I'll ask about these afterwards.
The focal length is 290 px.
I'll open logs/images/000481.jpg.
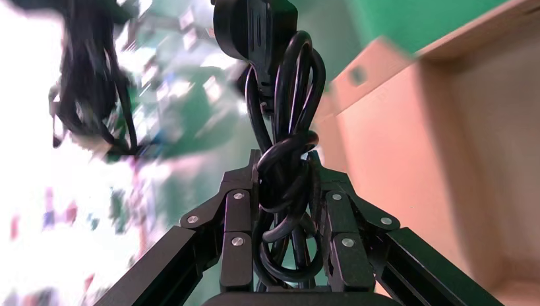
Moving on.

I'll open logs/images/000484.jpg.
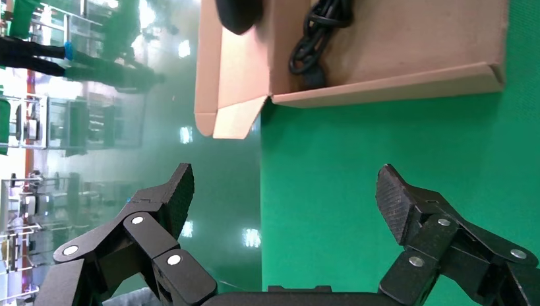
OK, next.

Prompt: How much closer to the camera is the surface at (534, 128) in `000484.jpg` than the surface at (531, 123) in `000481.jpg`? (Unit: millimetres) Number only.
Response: 65

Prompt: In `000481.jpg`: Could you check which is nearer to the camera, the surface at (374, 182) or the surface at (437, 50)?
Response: surface at (437, 50)

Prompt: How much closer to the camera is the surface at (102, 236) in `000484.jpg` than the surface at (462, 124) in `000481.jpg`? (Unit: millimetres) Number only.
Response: 202

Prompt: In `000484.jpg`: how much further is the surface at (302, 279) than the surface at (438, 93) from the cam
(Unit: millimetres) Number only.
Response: 101

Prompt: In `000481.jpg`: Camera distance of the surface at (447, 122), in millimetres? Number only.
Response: 302

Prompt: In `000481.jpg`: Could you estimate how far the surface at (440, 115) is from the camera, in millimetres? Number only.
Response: 303

